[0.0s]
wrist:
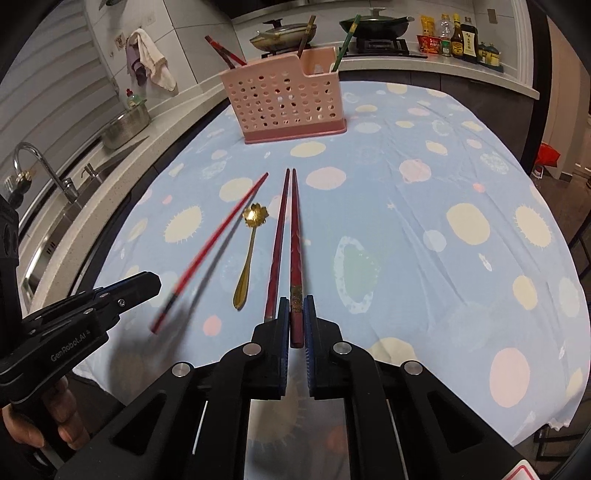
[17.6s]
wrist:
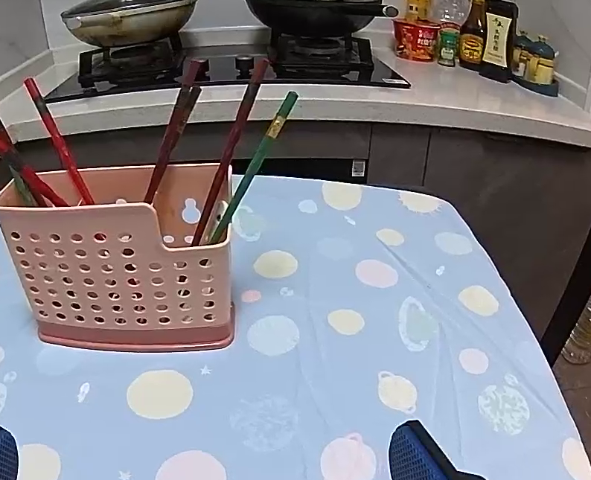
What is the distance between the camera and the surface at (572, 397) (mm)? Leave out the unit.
1259
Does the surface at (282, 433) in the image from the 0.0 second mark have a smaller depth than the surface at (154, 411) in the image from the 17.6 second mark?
yes
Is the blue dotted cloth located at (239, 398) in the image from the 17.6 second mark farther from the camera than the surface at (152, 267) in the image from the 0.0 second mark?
yes
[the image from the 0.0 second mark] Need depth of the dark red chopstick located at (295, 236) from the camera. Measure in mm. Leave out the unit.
199
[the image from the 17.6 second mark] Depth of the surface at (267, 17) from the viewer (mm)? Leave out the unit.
953
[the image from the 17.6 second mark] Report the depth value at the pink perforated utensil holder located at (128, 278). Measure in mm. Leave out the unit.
333
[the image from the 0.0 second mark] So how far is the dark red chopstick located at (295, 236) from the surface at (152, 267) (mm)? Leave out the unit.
187
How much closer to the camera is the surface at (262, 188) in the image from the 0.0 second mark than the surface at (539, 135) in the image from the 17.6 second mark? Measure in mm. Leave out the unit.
567
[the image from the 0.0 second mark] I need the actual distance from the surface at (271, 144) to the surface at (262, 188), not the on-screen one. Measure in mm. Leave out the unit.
125
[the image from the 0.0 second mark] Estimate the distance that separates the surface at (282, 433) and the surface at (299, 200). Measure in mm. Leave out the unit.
222
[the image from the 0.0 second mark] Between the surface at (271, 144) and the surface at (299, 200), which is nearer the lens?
surface at (299, 200)
